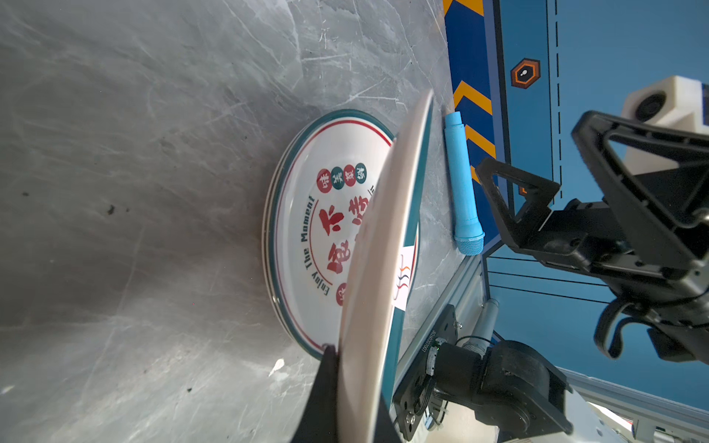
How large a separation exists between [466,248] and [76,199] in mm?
475

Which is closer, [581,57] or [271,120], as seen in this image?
[271,120]

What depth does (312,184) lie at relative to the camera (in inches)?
7.67

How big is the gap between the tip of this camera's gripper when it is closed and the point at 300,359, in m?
0.13

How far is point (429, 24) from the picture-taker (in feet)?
1.29

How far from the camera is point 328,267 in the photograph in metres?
0.21

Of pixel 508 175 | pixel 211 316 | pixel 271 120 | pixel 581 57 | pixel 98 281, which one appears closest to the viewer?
pixel 98 281

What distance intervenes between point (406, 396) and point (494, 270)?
0.40 meters

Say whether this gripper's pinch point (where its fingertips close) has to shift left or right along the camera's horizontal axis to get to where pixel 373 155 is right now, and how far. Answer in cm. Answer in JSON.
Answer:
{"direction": "right", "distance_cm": 2.9}

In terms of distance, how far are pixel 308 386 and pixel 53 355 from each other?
6.24 inches

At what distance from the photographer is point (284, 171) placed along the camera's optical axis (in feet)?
0.51

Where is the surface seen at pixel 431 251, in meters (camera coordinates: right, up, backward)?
(0.134, -0.051, -0.389)

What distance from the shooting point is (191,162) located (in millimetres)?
144

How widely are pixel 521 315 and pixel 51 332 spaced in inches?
29.23

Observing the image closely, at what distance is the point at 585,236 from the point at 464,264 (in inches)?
13.77

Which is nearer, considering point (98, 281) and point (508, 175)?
point (98, 281)

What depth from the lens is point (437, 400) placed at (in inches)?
15.25

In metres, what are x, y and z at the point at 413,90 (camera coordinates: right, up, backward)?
(0.096, 0.167, -0.350)

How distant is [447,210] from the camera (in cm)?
44.2

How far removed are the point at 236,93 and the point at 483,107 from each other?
0.50m

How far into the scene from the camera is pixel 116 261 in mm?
120

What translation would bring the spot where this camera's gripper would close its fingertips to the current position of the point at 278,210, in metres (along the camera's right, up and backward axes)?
(-0.041, 0.055, -0.061)

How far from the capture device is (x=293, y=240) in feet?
0.59

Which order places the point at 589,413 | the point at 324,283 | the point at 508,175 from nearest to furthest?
the point at 324,283, the point at 508,175, the point at 589,413

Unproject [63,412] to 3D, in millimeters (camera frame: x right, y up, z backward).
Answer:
(-122, -79, -107)

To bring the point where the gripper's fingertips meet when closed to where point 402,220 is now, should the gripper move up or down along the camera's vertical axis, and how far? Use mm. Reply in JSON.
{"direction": "up", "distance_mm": 50}

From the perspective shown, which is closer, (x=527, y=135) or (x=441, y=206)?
(x=441, y=206)
